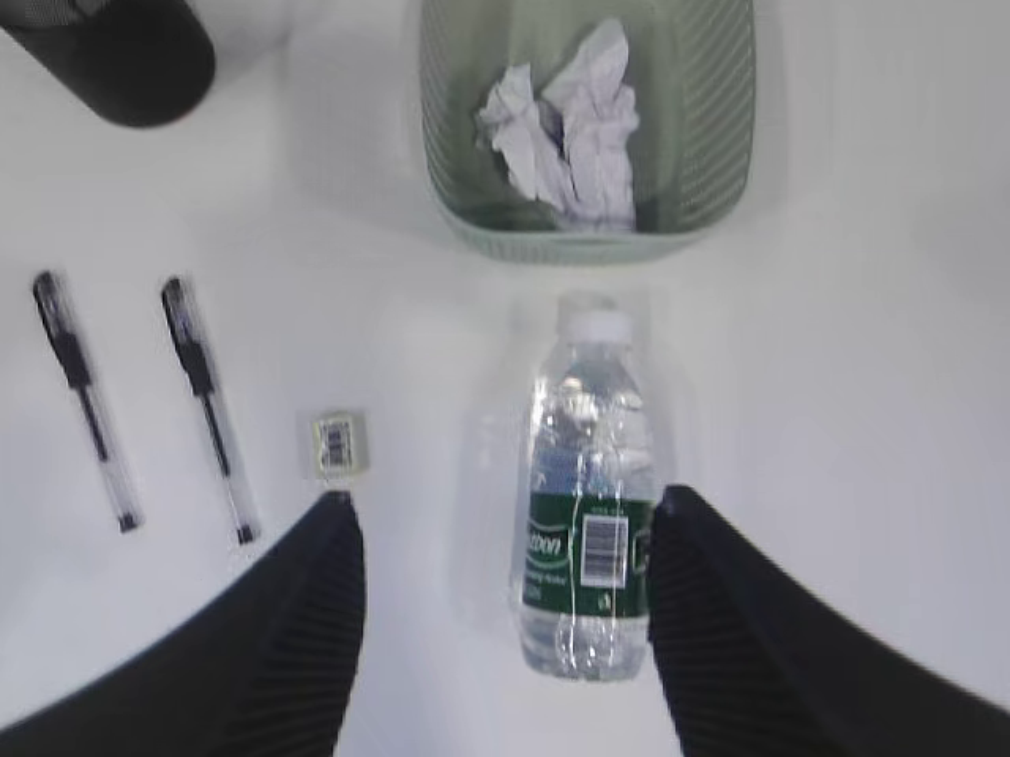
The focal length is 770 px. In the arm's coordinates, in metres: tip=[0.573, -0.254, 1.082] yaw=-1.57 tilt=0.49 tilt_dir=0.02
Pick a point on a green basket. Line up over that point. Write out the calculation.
Green basket: at (692, 46)
Spot straight below the gripper: (497, 432)
Gap right in the image: about 0.109 m
Gap up in the image: about 0.214 m
Image right, in the arm's axes = (cos(yaw), sin(yaw)) = (cos(-1.57), sin(-1.57)) = (0.001, -1.000)
Image up, in the arm's axes = (-sin(yaw), cos(yaw)) = (1.000, 0.001)
Move = gap right * image right + gap up * image up = 0.109 * (0.001, -1.000) + 0.214 * (1.000, 0.001) = (0.214, -0.109) m
Target = tip + move = (0.573, -0.254) + (0.214, -0.109) = (0.787, -0.363) m
Length of the move = sqrt(0.214^2 + (-0.109)^2) = 0.240 m
Lined up before moving (within 0.02 m)? 0.240 >= 0.02, so no
